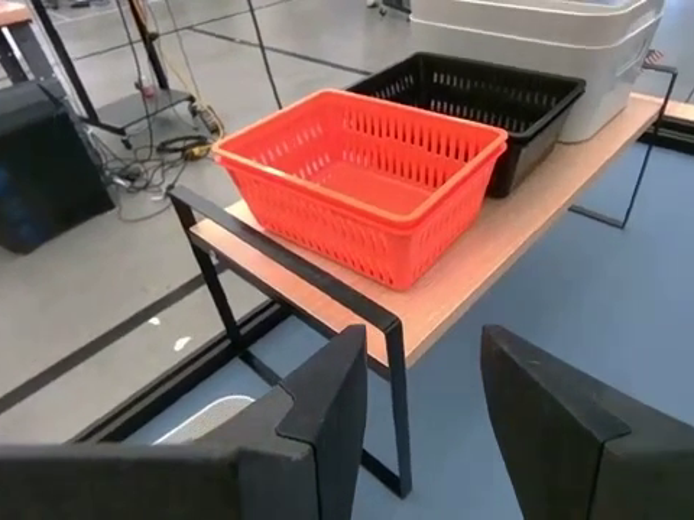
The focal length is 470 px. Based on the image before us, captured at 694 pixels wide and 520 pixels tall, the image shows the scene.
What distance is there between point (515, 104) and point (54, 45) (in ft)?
10.962

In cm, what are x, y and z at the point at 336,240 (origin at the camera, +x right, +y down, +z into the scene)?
(-0.6, -1.1, 27.2)

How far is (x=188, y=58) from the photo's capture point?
3.962 metres

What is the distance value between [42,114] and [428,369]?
2.418m

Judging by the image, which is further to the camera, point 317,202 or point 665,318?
point 665,318

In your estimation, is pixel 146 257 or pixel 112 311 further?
pixel 146 257

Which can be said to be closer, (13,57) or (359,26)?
(13,57)

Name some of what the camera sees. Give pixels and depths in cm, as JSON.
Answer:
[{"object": "red basket", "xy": [354, 182], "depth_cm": 36.3}, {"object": "black basket", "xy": [472, 100], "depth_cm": 40.7}]

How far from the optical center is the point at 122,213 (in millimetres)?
2509

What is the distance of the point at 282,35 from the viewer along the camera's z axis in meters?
4.470

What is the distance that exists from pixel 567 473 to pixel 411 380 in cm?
34.5

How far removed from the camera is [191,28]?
444.0 cm

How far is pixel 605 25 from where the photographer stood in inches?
12.47

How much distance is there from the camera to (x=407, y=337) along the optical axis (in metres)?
0.247

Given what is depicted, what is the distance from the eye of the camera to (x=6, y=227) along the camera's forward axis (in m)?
2.239

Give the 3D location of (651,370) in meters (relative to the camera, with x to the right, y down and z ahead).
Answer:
(0.258, 0.094, 0.375)

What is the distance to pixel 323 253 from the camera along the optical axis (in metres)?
0.294

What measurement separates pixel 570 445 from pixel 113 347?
1.935 m
